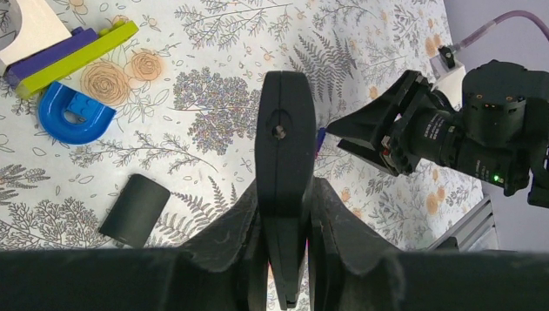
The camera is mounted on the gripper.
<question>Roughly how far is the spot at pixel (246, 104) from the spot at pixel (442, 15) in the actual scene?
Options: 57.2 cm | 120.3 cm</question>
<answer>57.2 cm</answer>
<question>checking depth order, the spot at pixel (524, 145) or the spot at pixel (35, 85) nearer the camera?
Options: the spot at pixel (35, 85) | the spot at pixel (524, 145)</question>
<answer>the spot at pixel (35, 85)</answer>
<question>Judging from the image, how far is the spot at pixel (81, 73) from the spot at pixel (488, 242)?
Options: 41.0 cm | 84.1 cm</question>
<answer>84.1 cm</answer>
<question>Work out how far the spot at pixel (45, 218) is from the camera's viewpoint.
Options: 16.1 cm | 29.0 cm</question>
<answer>29.0 cm</answer>
